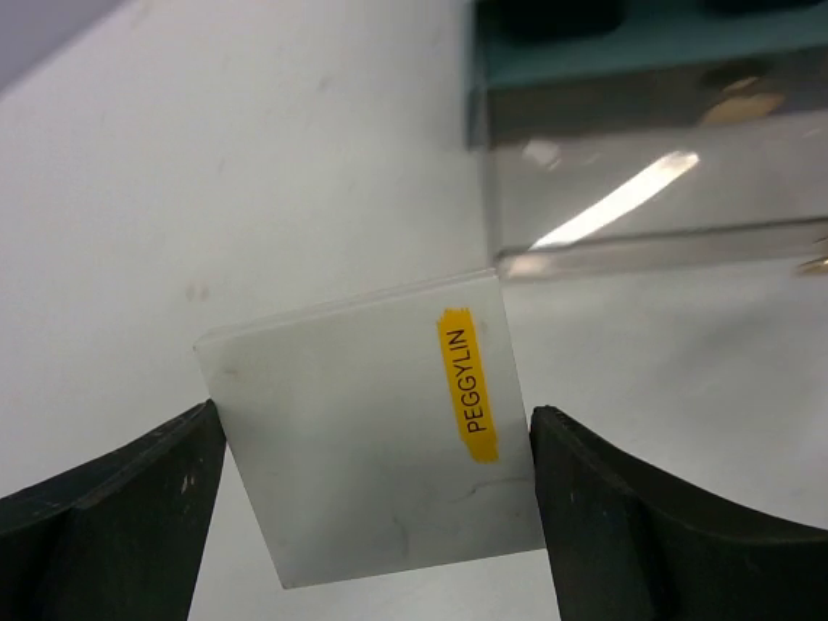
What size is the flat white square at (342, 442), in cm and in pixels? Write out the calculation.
Actual size ≈ 7.7 cm
Edges: (236, 464), (522, 407)
Apparent size = √((522 - 236)² + (464 - 407)²) = 292 px
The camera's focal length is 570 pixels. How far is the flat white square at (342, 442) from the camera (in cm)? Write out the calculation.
Distance = focal length × actual size / apparent size = 570 × 7.7 / 292 = 15.0 cm
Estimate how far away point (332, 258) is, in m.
0.411
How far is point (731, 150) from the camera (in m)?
0.387
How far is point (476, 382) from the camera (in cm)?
13.7
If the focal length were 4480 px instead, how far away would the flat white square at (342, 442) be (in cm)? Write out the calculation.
Distance = focal length × actual size / apparent size = 4480 × 7.7 / 292 = 118.1 cm
